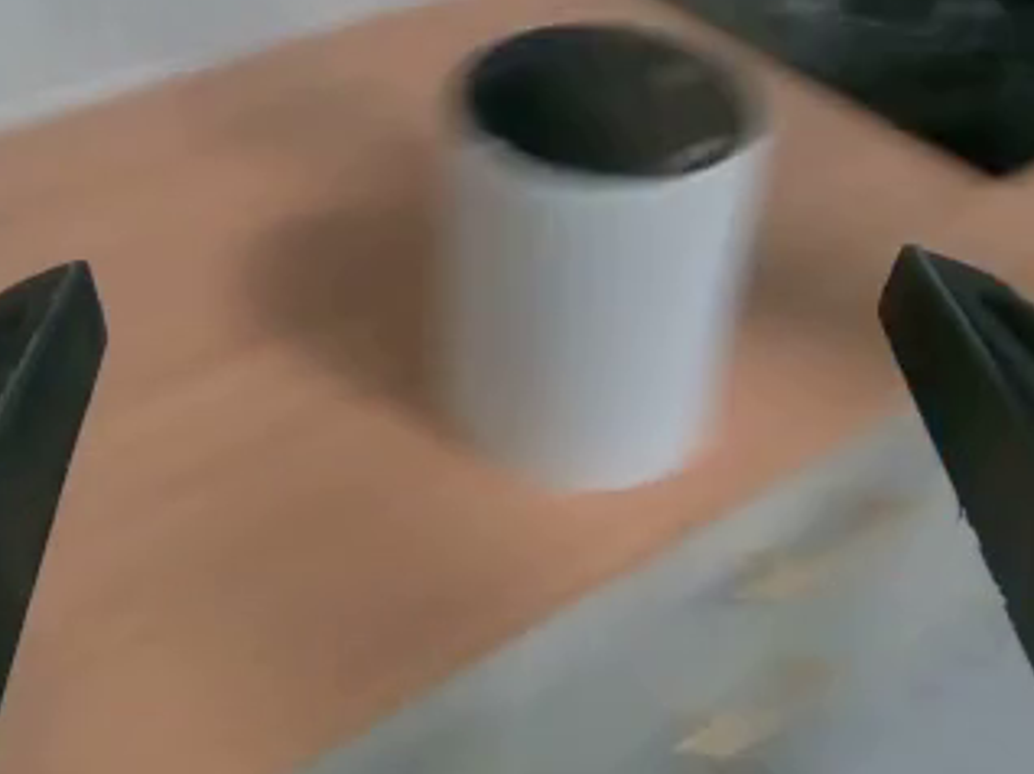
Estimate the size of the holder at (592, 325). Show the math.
Actual size ≈ 23.1 cm
Edges: (579, 488), (618, 24)
Apparent size = √((618 − 579)² + (488 − 24)²) = 466 px
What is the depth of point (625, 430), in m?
0.52
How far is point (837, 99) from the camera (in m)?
0.83
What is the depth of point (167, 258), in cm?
69.1
